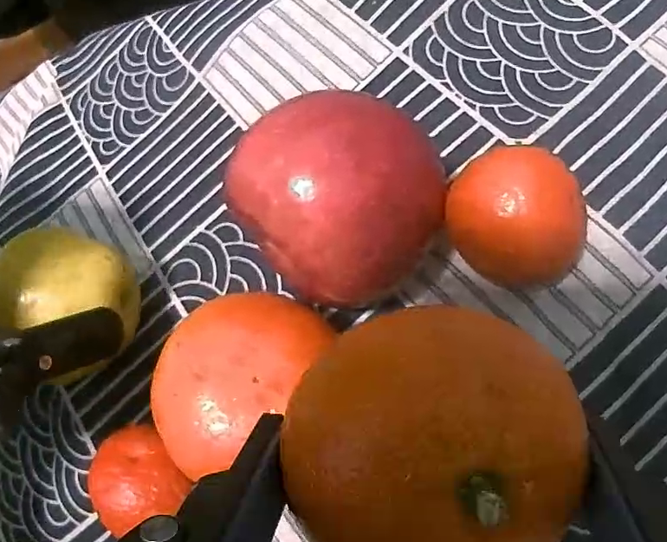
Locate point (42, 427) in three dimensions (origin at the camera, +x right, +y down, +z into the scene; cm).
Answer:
(-14.4, 7.2, 22.4)

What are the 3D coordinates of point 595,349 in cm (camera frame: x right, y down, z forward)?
(8.8, 2.7, 16.4)

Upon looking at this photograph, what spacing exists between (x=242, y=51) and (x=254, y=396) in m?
0.184

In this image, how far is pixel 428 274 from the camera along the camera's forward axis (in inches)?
7.76

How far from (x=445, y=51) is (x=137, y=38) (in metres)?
0.190

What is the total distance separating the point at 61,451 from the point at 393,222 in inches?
7.39

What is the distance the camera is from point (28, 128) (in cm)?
29.4

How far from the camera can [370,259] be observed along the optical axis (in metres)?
0.154

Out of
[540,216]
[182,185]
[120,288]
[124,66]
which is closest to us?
[540,216]

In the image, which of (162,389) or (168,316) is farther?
(168,316)

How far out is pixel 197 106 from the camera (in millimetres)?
263

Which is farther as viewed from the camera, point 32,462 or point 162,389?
point 32,462

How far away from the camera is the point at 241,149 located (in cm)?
16.1

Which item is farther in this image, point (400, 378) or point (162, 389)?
point (162, 389)

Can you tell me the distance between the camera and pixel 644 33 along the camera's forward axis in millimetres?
186

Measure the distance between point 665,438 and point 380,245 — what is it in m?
0.111

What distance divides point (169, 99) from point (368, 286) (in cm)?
17.8

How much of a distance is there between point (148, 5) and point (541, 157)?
0.794 metres

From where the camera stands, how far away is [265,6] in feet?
0.834

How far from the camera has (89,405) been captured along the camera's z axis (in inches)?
8.79

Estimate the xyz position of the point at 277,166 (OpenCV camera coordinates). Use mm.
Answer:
(-16, -29, 151)

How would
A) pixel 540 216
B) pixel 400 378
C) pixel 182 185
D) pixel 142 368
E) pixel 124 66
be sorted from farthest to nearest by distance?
pixel 124 66, pixel 182 185, pixel 142 368, pixel 540 216, pixel 400 378

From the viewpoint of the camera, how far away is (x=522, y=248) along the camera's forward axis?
15.3 cm
